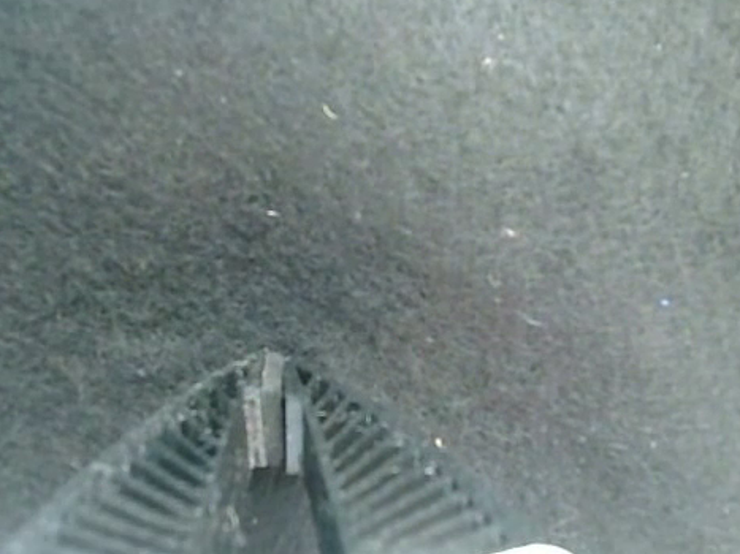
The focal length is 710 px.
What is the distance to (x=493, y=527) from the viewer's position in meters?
0.10

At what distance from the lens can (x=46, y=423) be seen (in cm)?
13.4

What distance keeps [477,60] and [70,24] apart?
0.233 feet

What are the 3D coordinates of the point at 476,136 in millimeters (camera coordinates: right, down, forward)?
(19, -26, 131)

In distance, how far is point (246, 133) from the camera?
0.414 ft

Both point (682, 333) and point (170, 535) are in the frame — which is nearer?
point (170, 535)

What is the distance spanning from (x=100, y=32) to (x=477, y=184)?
72 millimetres

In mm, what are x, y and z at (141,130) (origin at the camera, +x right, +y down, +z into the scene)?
(-40, -26, 124)

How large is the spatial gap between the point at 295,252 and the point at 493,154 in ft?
0.13

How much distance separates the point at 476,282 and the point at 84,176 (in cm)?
7.4

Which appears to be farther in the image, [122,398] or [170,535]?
[122,398]

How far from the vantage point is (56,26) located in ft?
0.39

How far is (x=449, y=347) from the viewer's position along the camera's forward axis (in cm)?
14.0

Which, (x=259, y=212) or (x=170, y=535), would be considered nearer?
(x=170, y=535)

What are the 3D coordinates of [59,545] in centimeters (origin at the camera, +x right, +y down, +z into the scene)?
(-4.1, 3.5, 9.4)

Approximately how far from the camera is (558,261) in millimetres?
138

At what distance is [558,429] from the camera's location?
0.478ft

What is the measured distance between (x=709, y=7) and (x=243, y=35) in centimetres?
8.4

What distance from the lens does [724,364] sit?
14.6 cm

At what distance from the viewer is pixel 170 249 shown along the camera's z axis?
0.13 m
